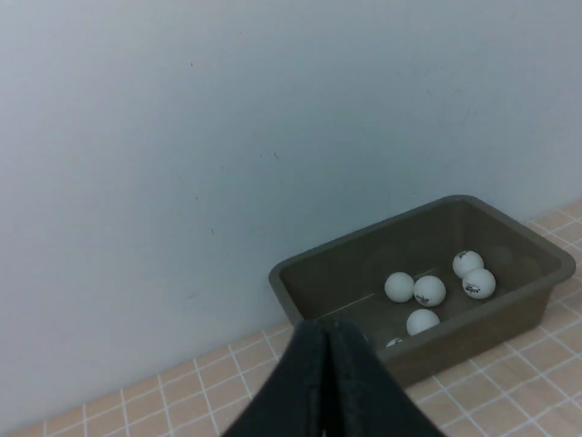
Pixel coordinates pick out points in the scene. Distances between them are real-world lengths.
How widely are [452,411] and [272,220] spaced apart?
0.302m

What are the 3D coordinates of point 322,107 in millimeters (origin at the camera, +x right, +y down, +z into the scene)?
(37, -130, 643)

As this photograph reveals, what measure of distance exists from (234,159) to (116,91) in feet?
0.474

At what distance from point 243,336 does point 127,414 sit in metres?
0.170

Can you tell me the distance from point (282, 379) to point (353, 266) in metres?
0.642

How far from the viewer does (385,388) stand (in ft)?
0.283

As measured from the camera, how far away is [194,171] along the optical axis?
628mm

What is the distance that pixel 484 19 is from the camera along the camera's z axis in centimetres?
65.8

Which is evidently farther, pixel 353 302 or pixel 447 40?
pixel 353 302

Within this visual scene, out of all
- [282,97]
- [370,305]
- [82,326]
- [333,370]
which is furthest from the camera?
[370,305]

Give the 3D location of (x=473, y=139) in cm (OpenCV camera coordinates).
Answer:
(24.5, -10.7, 73.0)

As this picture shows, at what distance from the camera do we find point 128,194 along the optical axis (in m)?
0.615

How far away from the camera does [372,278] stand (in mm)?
740

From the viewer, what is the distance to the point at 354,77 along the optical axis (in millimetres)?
638

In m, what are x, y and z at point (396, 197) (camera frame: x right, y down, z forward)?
(0.143, -0.028, 0.732)

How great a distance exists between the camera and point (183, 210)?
2.113ft

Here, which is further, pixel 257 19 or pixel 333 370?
pixel 257 19

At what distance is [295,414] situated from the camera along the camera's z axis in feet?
0.258

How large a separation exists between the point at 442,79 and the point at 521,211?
264 millimetres

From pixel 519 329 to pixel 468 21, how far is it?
367 mm

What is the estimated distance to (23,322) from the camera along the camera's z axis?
64.3cm

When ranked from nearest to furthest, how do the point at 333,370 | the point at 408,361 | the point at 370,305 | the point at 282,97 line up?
1. the point at 333,370
2. the point at 408,361
3. the point at 282,97
4. the point at 370,305

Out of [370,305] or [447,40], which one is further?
[370,305]
